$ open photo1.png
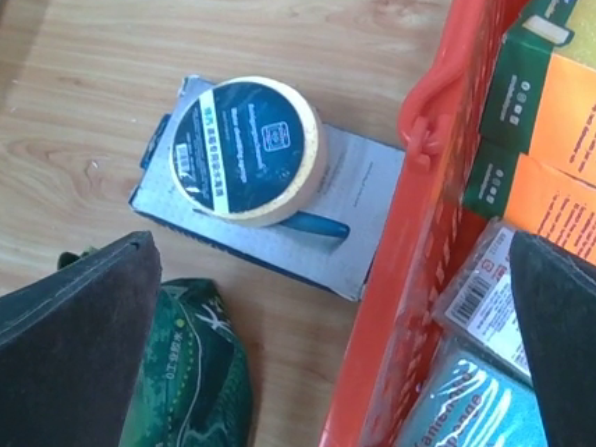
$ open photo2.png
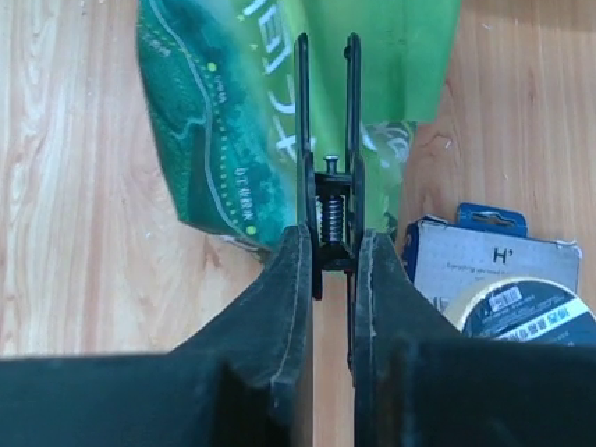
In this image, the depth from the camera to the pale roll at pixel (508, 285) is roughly three hundred fifty-six millimetres.
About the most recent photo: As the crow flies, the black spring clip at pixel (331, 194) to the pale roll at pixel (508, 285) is two hundred thirty-nine millimetres.
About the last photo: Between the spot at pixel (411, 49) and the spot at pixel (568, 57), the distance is two hundred forty-four millimetres.
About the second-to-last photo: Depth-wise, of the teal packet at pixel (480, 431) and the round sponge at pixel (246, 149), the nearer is the teal packet.
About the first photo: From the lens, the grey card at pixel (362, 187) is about four hundred thirty-three millimetres away.
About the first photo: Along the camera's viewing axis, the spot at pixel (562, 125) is two hundred eighty-six millimetres out.
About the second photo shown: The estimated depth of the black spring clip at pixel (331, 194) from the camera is one hundred fifty-three millimetres.
